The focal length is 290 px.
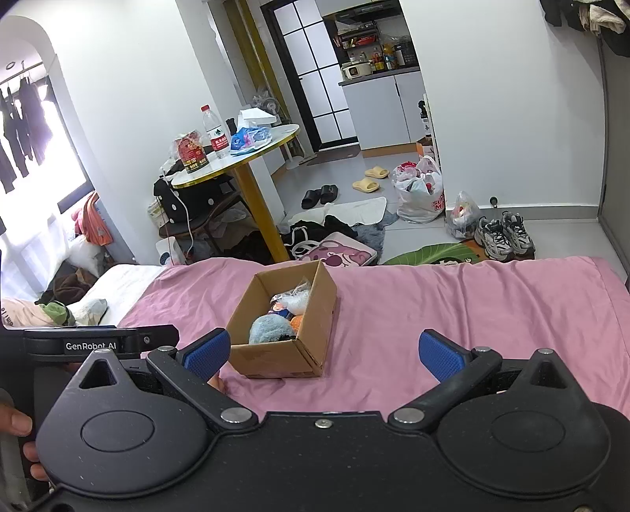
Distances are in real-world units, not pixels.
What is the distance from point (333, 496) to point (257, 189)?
49.41 inches

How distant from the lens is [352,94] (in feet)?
7.519

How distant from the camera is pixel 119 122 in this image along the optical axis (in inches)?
48.61

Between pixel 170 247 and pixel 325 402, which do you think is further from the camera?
pixel 170 247

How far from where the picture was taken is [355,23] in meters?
2.149

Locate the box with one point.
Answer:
(275, 358)

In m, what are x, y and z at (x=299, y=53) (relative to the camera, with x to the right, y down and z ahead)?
(-0.263, -2.230, 2.584)

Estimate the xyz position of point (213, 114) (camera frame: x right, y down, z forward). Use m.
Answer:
(-0.412, -0.545, 0.946)

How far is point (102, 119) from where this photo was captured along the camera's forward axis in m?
1.162

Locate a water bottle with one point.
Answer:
(214, 131)

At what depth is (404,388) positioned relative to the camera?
1.257 ft

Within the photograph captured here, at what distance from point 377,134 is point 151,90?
1.911 metres

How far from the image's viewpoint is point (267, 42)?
257.4cm

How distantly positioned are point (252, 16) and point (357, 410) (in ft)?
12.150

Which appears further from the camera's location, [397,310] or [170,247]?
[170,247]

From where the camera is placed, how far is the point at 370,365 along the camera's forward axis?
442 millimetres

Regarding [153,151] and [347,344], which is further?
[153,151]

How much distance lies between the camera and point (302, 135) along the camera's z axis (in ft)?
10.361

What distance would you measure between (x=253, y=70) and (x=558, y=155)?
3070mm
